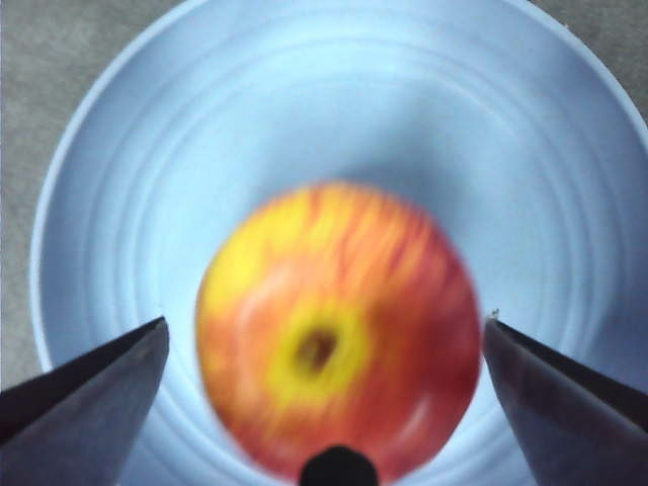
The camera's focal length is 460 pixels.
[INFO] end effector to the plate seen at (334, 91) axial (inches): 2.2
[INFO] gripper-frame offset to the apple seen at (338, 326) (inches): right 0.1 / up 0.6 / back 0.9
